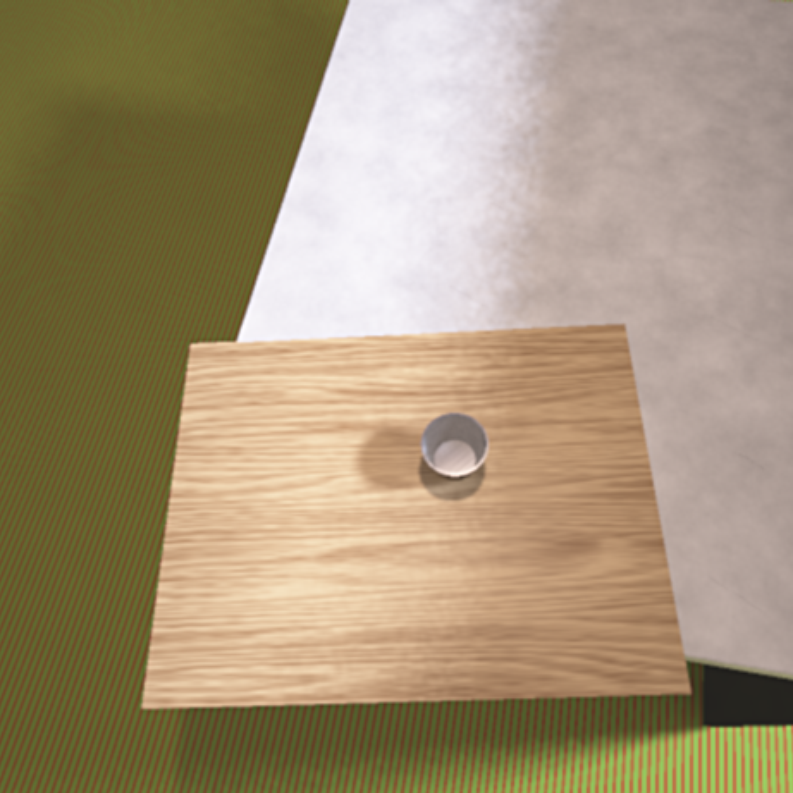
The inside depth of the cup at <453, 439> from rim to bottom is 4.6 cm.
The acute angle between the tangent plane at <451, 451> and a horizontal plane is 2 deg.
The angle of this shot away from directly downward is 27 deg.
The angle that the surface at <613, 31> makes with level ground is 0 deg.
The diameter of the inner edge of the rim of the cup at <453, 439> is 6.6 cm.
